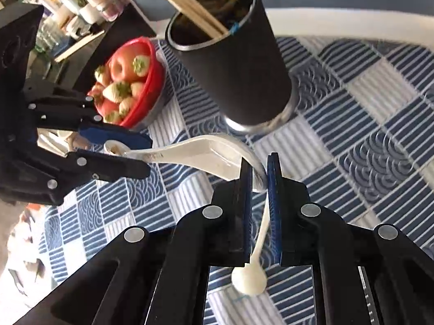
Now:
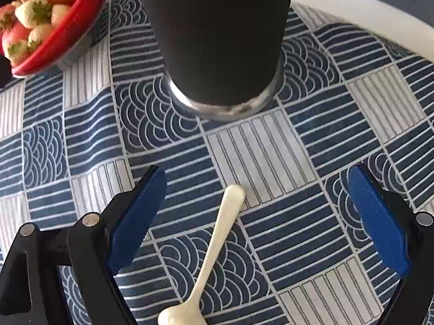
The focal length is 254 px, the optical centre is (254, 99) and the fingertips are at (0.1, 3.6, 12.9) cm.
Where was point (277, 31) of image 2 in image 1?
[279, 73]
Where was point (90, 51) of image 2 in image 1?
[164, 109]
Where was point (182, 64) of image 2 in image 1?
[225, 106]
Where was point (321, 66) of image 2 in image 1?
[325, 79]
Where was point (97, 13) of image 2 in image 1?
[163, 82]
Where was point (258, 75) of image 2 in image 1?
[275, 100]
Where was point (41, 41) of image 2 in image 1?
[129, 109]
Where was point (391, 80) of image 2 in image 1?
[382, 73]
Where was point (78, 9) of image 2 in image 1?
[150, 83]
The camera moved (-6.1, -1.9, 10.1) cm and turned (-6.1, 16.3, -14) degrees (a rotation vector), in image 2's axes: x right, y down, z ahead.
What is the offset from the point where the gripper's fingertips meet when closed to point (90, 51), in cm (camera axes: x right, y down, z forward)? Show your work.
Same point in image 1: (164, 109)
Lens distortion: too large to triangulate
Depth ≈ 25.5 cm
Right of the camera ≈ -19.6 cm
Down from the camera ≈ -5.7 cm
Offset = (right, down, depth) - fingertips = (-19.6, -5.7, 25.5) - (0.1, 3.6, 12.9) = (-19.7, -9.3, 12.6) cm
Would closing now pinch that exact spot? no
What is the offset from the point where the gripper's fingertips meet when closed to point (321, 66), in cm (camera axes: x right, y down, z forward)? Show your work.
Same point in image 1: (325, 79)
Lens distortion: small
With the camera's turn undone = (325, 79) rotated by (6.1, -16.3, 14) degrees = (258, 62)
Shift in x = 258 - 321 = -63 px
Pixels from centre = 258 - 254 = 4 px
Depth = (focal length * move right - pixels from centre * move ahead) / shift = (254 * (-6.1) - 4 * 10.1) / (-63) = (-1549.4 - 40.4) / (-63) = -1589.8 / (-63) = 25.2 cm
Right of the camera ≈ 6.9 cm
Down from the camera ≈ -3.4 cm
Offset = (right, down, depth) - fingertips = (6.9, -3.4, 25.2) - (0.1, 3.6, 12.9) = (6.8, -7.0, 12.3) cm
Would closing now pinch that exact spot? no
